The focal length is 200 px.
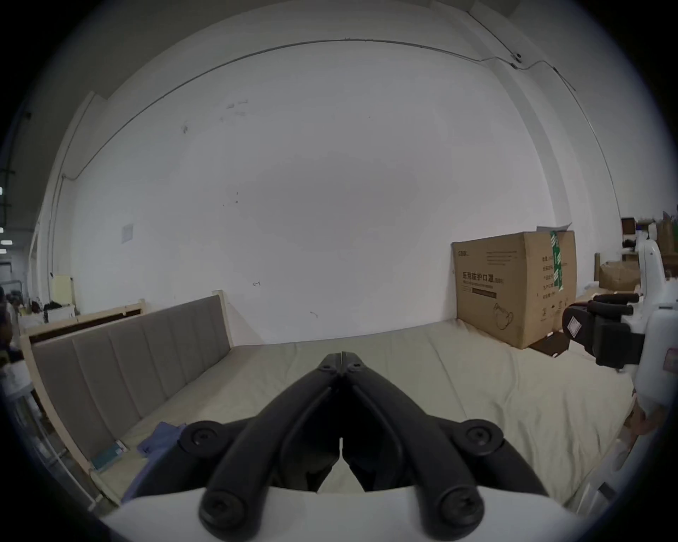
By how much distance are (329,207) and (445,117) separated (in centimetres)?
119.5

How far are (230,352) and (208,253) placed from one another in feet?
2.143

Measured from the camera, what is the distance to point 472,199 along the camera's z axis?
1142mm

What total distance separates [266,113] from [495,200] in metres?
1.807

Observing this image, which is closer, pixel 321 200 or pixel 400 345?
pixel 400 345

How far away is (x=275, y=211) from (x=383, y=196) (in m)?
0.664

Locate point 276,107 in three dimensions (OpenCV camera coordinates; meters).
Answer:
(-0.464, -1.217, 1.111)

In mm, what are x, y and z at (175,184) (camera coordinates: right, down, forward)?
(-1261, -676, 1114)

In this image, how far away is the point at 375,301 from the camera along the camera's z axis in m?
1.180

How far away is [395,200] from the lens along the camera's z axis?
115.4 cm

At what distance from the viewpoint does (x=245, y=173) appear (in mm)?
1130

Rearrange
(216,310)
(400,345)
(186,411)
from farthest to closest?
(216,310) > (400,345) > (186,411)

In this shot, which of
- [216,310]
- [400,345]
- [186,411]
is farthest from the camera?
[216,310]

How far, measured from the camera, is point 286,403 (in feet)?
0.210

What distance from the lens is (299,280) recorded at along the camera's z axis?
3.840 ft

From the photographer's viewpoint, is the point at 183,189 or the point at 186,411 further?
the point at 183,189

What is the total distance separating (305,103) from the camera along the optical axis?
1.114 meters

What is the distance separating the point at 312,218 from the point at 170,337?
0.977m

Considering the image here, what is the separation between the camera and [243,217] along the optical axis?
3.753 feet

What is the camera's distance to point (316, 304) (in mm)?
1176

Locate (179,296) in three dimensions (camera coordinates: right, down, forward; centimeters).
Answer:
(-114.9, 17.5, 114.5)

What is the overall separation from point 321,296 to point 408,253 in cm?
58.6
